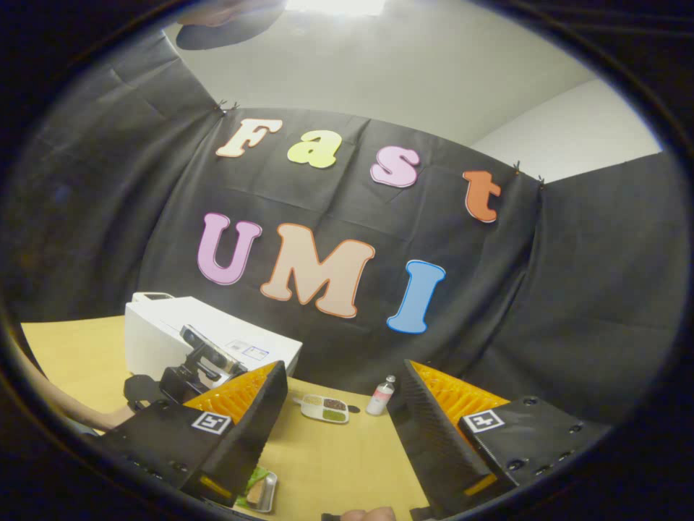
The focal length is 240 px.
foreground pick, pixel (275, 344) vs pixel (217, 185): pixel (275, 344)
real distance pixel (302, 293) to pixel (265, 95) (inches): 86.4
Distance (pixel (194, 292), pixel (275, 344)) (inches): 19.0
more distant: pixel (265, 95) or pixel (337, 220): pixel (265, 95)
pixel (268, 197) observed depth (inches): 34.8
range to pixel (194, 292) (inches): 31.4
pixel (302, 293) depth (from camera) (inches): 32.8
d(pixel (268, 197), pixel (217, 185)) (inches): 10.9
